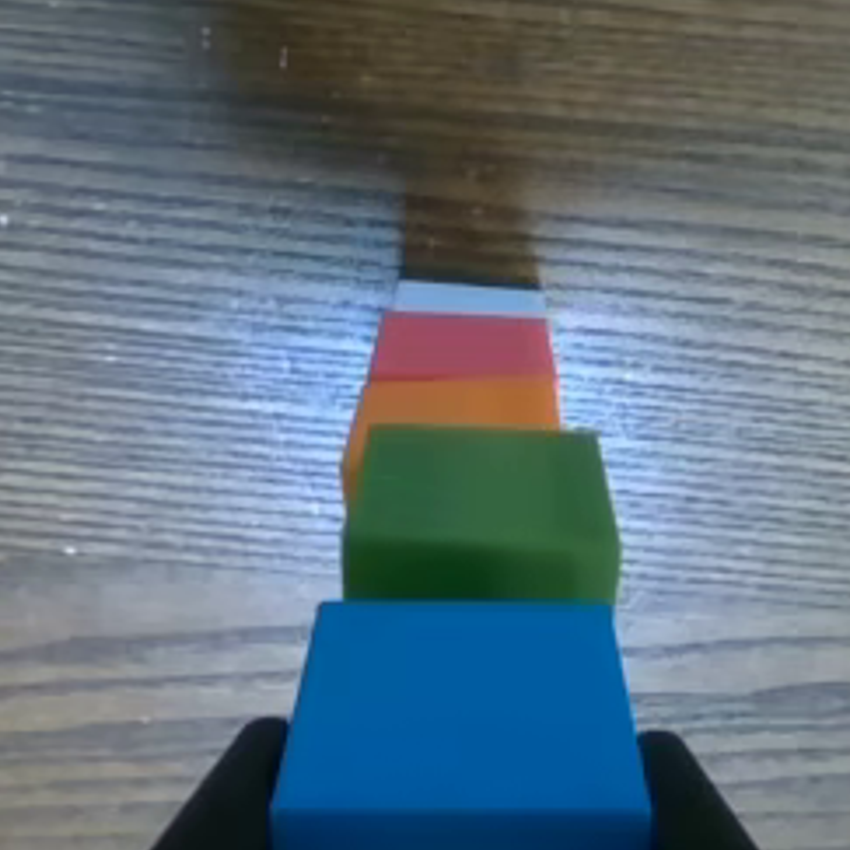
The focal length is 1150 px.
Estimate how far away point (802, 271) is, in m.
0.201
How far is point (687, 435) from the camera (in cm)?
21.4
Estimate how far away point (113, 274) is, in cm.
20.4
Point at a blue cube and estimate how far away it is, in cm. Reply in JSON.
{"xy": [463, 816], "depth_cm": 7.5}
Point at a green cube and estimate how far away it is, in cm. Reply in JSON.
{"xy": [480, 515], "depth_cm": 11.2}
